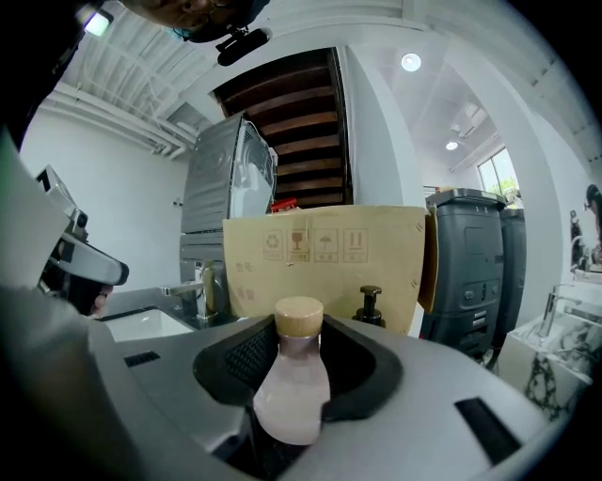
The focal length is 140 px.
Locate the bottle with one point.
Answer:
(293, 380)

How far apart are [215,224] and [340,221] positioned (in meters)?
0.720

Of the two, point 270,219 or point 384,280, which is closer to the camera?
point 384,280

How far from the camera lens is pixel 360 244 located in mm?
275

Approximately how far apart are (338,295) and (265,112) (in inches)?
73.00

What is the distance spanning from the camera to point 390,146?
1.577ft

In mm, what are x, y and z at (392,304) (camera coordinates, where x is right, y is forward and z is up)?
(205, 271, -143)

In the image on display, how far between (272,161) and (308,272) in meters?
1.169

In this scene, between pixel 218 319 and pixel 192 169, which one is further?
pixel 192 169

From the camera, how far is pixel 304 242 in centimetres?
30.3

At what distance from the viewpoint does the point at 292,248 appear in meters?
0.312

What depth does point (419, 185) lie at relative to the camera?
43.2 centimetres

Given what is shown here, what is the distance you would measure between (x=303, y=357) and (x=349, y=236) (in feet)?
0.774

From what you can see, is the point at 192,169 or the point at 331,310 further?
the point at 192,169

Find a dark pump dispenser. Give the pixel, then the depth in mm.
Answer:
(369, 305), 216 mm

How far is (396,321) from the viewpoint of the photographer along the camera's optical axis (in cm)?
27.2

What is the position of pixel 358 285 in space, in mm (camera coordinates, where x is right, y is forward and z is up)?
(122, 282, -93)

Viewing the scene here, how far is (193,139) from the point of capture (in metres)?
1.456

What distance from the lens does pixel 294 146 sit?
1547 mm
